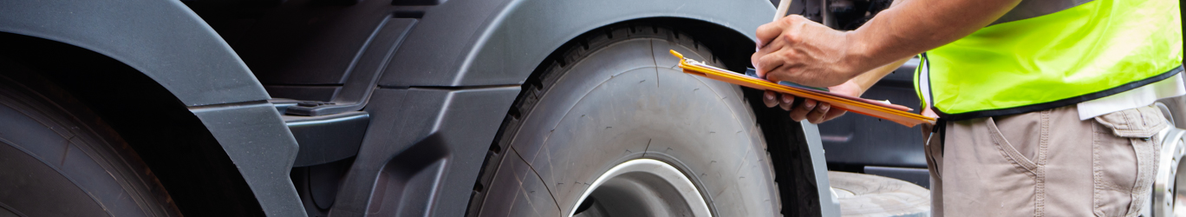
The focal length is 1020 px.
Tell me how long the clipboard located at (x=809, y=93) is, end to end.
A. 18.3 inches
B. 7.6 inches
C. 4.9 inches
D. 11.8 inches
D
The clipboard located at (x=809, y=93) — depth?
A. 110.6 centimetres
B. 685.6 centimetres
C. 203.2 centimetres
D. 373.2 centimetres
A
